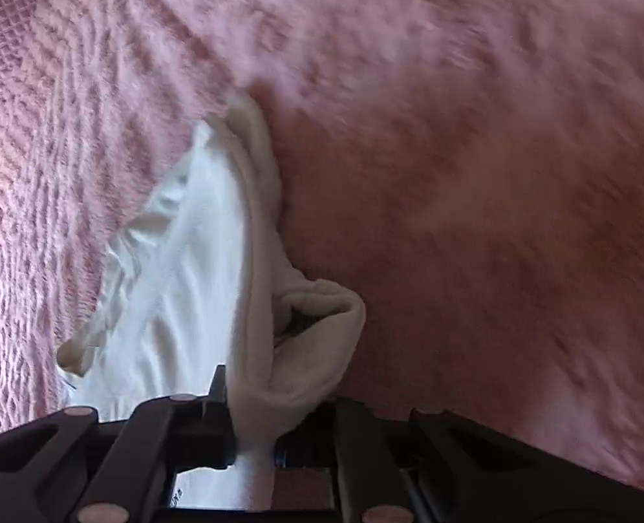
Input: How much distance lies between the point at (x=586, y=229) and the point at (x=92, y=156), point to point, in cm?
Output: approx. 58.5cm
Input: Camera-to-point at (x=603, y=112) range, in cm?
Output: approx. 12.2cm
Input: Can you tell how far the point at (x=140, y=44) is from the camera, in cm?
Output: approx. 55.5cm
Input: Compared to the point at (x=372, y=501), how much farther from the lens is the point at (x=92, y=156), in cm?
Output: approx. 49.8cm
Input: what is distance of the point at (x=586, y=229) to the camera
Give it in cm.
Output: approx. 12.6cm
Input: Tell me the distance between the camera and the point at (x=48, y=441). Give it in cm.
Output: approx. 6.9cm
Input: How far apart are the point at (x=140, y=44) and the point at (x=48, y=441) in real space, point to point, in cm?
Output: approx. 61.2cm
